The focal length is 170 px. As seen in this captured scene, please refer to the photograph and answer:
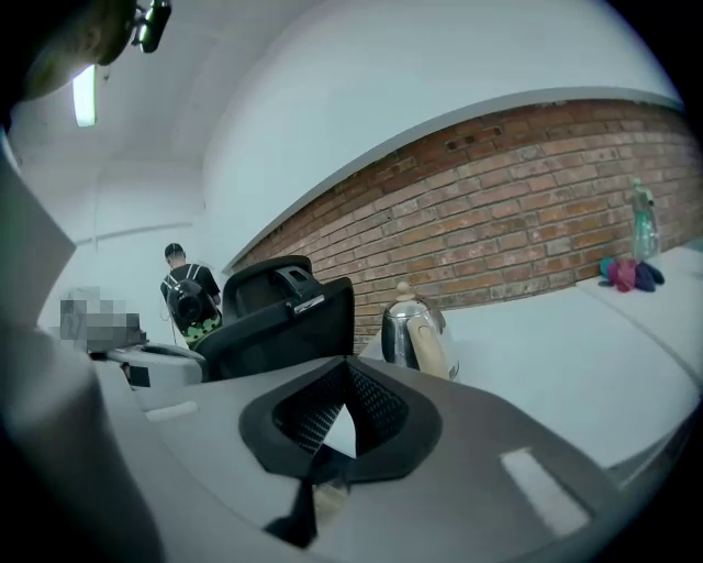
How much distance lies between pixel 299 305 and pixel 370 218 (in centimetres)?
55.1

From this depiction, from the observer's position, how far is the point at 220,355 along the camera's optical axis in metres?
0.246

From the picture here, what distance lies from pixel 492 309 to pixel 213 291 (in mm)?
1947

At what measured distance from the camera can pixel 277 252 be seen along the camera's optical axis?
3.974 feet

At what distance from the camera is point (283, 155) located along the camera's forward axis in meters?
0.776

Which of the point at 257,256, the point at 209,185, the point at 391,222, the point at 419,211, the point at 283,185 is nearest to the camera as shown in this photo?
the point at 419,211

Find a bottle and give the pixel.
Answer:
[640, 220]

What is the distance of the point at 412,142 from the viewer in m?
0.558

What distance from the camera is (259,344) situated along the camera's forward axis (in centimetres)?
31.8

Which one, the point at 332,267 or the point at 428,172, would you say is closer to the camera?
the point at 428,172

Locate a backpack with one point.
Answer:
[182,290]

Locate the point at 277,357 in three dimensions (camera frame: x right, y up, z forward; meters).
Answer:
(-0.169, -0.197, 0.351)

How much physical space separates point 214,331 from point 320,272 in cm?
75.6

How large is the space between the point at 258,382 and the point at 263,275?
383 mm

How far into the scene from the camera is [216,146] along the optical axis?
1.339m

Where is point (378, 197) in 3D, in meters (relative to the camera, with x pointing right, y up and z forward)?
(0.132, 0.345, 0.700)

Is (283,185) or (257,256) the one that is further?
(257,256)

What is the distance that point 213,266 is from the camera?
5.761 feet

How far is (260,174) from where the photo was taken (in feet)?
3.009
